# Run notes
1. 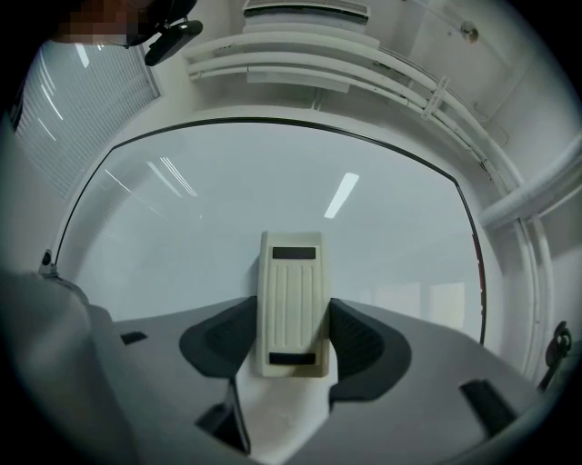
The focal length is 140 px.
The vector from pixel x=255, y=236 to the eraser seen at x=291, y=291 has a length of 7.7 cm.
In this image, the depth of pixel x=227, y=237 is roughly 14.2 cm.
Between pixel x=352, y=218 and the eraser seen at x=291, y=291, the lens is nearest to the eraser seen at x=291, y=291.
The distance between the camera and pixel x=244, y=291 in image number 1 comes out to 12.3 cm.
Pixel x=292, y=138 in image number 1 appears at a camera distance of 21.5 cm.
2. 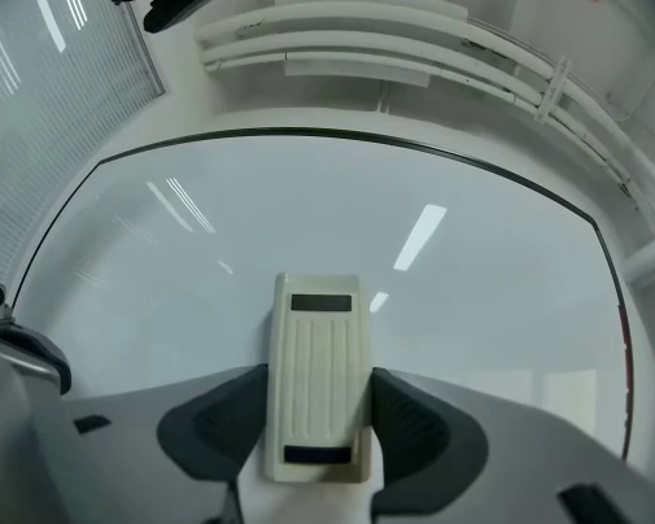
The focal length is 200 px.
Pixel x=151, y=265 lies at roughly 15.9 cm from the camera.
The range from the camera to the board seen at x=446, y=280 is 14.7 cm.
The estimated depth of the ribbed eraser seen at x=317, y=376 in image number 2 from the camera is 8.4 cm.
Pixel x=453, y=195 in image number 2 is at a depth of 19.3 cm.
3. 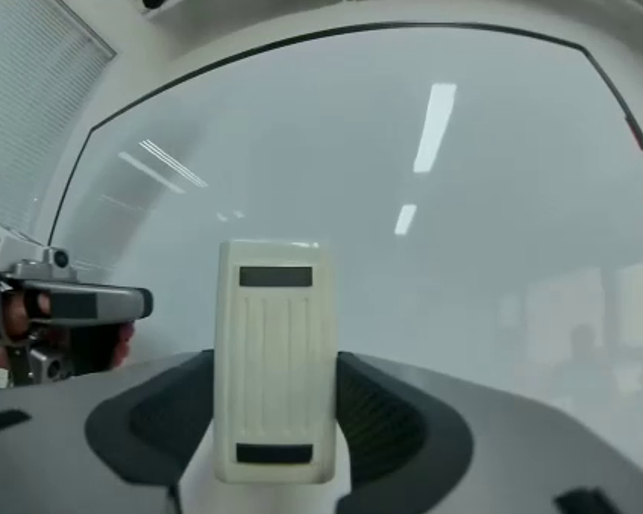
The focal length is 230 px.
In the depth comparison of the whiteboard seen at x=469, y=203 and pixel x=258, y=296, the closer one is pixel x=258, y=296.
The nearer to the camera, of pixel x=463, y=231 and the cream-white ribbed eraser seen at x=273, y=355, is the cream-white ribbed eraser seen at x=273, y=355.
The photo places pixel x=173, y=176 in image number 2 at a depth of 23.2 cm.
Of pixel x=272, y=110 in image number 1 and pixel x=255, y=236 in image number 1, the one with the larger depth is pixel x=272, y=110 in image number 1.
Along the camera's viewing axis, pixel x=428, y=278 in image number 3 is 19.5 cm out.
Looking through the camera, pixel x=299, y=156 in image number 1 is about 19.6 cm away.
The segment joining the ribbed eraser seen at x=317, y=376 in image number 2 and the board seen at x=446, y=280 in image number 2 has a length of 12.6 cm.
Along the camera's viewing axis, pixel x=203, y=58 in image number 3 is 86.5 cm out.
